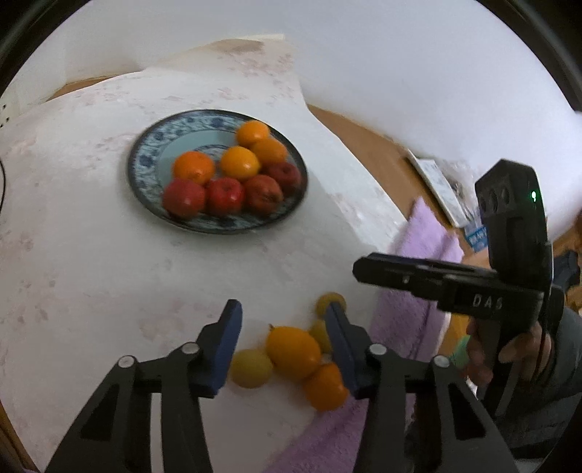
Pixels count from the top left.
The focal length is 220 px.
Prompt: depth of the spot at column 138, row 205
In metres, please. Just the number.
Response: 0.159

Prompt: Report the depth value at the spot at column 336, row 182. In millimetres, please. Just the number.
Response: 270

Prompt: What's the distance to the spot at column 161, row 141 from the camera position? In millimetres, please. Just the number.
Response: 188

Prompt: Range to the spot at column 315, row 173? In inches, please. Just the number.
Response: 10.3

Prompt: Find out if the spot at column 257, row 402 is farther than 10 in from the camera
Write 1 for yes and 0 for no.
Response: 0

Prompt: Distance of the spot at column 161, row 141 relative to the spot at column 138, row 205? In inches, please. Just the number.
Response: 3.1

